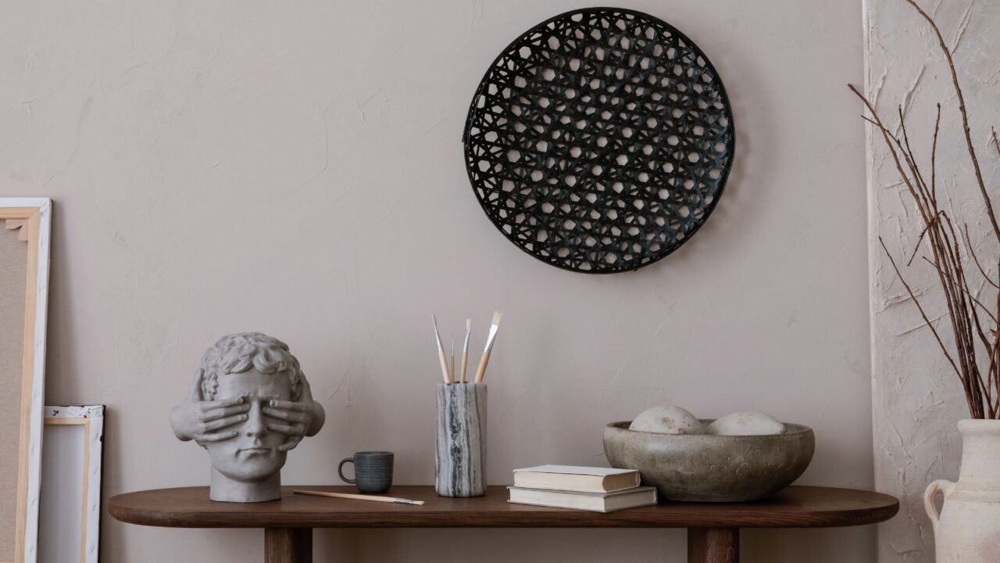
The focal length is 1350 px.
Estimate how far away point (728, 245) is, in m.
2.472
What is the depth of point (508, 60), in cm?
246.3
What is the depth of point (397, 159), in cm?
248.3
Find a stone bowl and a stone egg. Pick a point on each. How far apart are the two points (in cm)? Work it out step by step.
Stone bowl: pixel (712, 462), depth ≈ 213.4 cm
Stone egg: pixel (746, 424), depth ≈ 223.3 cm
Difference across the image ≈ 8.7 cm
Depth difference = 223.3 - 213.4 = 9.9 cm
Straight-line distance = sqrt(difference across the image^2 + depth difference^2) = sqrt(8.7^2 + 9.9^2) = 13.2 cm
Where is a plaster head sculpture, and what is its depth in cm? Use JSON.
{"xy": [248, 415], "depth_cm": 217.5}
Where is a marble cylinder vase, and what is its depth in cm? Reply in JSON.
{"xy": [460, 440], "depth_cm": 224.6}
